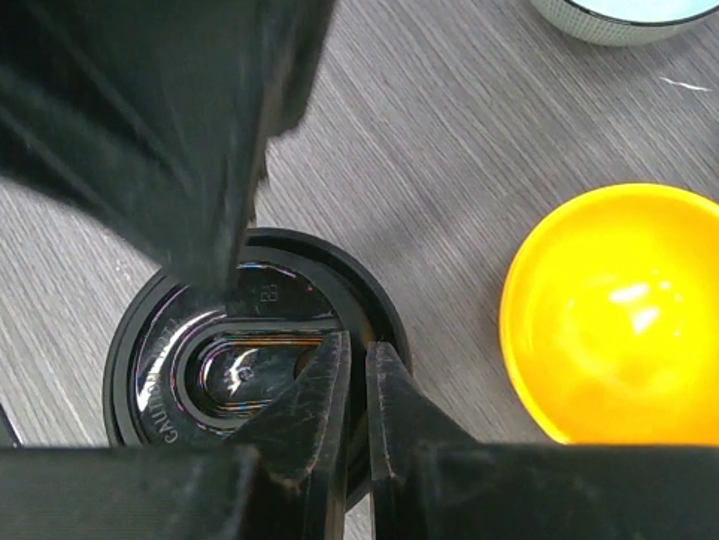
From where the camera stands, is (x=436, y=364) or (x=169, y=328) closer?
(x=169, y=328)

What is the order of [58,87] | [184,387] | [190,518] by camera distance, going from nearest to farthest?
[190,518]
[58,87]
[184,387]

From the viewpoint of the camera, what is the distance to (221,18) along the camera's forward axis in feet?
0.24

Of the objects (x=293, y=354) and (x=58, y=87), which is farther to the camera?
(x=293, y=354)

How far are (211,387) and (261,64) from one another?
101 mm

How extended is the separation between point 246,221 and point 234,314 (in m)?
0.05

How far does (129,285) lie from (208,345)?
0.16 meters

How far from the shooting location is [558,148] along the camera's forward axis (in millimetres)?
292

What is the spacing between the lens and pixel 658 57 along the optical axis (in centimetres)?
29.9

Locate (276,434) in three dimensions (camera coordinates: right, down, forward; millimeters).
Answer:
(-12, 24, 85)

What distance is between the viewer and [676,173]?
11.28 inches

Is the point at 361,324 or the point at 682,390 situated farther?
the point at 682,390

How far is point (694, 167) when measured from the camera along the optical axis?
0.29m

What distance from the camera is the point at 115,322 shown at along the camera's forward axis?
0.29 m

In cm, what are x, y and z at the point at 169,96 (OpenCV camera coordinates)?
(-2.7, -2.5, 8.5)

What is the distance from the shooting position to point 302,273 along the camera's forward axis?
153 mm

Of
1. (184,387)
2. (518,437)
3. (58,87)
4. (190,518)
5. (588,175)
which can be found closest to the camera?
(190,518)

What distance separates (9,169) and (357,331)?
8.5cm

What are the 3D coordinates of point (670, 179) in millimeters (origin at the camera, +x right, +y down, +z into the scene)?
(154, -45, 286)

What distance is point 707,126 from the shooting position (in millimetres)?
291

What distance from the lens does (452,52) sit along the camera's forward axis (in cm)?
30.6

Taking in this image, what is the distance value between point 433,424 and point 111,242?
0.25 m

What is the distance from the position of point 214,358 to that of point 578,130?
0.23 m
